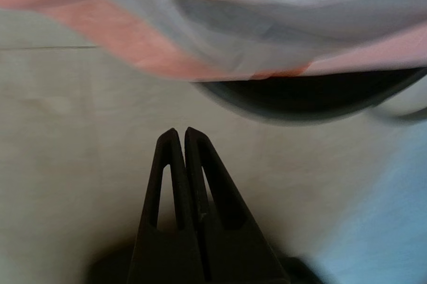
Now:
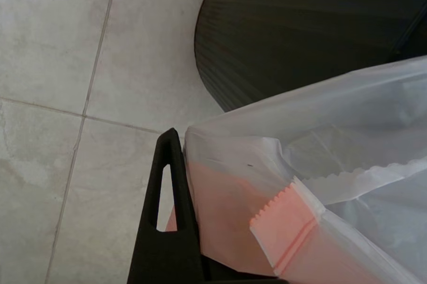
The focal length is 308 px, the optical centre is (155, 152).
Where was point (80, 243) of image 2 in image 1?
[114, 159]
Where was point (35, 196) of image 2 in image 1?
[67, 124]
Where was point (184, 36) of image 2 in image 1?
out of view
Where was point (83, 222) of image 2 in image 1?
[111, 140]
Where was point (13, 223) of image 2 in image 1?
[58, 151]
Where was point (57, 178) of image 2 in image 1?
[79, 106]
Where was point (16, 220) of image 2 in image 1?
[59, 148]
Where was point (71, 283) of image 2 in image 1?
[118, 197]
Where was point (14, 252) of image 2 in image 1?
[66, 176]
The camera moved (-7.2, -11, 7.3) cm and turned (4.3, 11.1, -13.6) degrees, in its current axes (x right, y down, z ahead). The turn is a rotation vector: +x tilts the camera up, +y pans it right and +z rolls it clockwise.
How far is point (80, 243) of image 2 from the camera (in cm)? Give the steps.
In image 1: (114, 159)
Lens distortion: small
Corrected for the turn = (114, 159) rotated by (-4.3, -11.1, 13.6) degrees = (48, 165)
Disparity in y = 165 − 243 = -78 px
Pixels from centre = 165 − 152 = 13 px
Depth = (focal length × move down − pixels from centre × move ahead) ÷ disparity = (308 × (-11) − 13 × 7.3) ÷ (-78) = (-3388 − 94.9) ÷ (-78) = -3482.9 ÷ (-78) = 44.7 cm
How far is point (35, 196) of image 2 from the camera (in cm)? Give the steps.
In image 1: (67, 124)
Lens distortion: small
Corrected for the turn = (67, 124) rotated by (-4.3, -11.1, 13.6) degrees = (6, 117)
Disparity in y = 117 − 196 = -79 px
Pixels from centre = 117 − 152 = -35 px
Depth = (focal length × move down − pixels from centre × move ahead) ÷ disparity = (308 × (-11) − (-35) × 7.3) ÷ (-79) = (-3388 − (-255.5)) ÷ (-79) = -3132.5 ÷ (-79) = 39.7 cm
